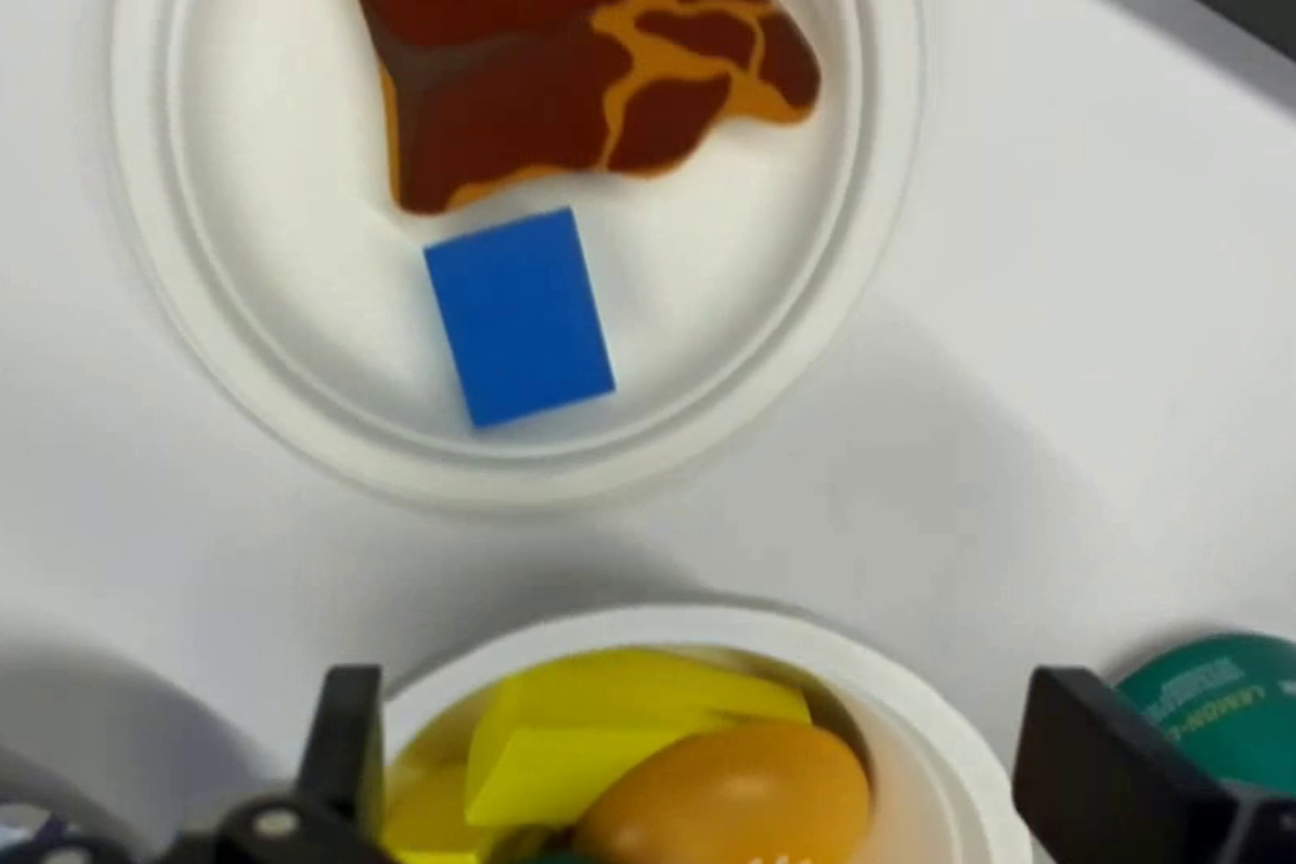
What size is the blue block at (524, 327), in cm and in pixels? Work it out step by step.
Actual size ≈ 3.9 cm
Opposite edges: (496, 227), (548, 410)
Size in the image = √((548 - 496)² + (410 - 227)²) = 190 px
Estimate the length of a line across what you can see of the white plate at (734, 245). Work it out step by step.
Actual size ≈ 15.3 cm
Opposite edges: (140, 250), (879, 250)
Size in the image = 879 - 140 = 739 px
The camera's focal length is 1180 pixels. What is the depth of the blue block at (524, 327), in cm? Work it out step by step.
Distance = focal length × actual size / size in the image = 1180 × 3.9 / 190 = 24.2 cm
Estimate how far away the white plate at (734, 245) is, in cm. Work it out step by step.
Distance = focal length × actual size / size in the image = 1180 × 15.3 / 739 = 24.4 cm
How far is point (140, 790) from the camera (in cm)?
30.4
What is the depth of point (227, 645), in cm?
28.6
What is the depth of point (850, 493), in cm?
27.4
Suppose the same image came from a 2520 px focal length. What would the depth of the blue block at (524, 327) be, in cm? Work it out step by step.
Distance = focal length × actual size / size in the image = 2520 × 3.9 / 190 = 51.7 cm
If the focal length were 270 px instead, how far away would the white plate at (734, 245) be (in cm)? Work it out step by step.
Distance = focal length × actual size / size in the image = 270 × 15.3 / 739 = 5.6 cm
